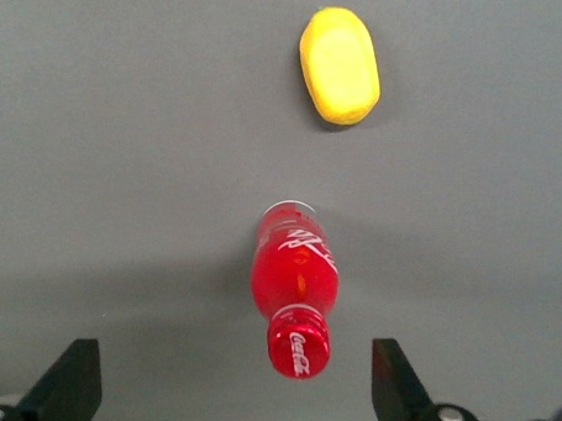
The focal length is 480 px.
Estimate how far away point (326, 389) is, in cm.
41.6
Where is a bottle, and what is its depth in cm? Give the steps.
Position in the image: (294, 270)
Edge pixels: (252, 289), (336, 289)
Span in pixels = 336 - 252 = 84 px
True span ≈ 4.6 cm
Distance = focal length × true span / span in pixels = 480 × 4.6 / 84 = 26.3 cm
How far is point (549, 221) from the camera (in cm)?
38.6
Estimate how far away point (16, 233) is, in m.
0.39
